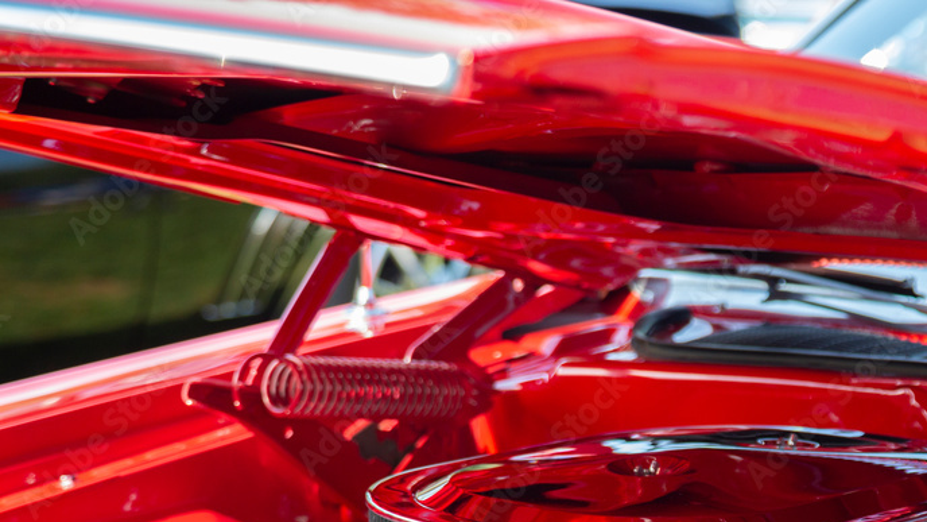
| distance from the coil spring located at (360,386) to the windshield wiper blade located at (910,300) | 1.6 feet |
| depth reading for the coil spring located at (360,386) | 5.3 feet |
| distance camera to the windshield wiper blade located at (910,300) | 5.6 feet |
| the coil spring located at (360,386) longest visible dimension | 0.7 feet |
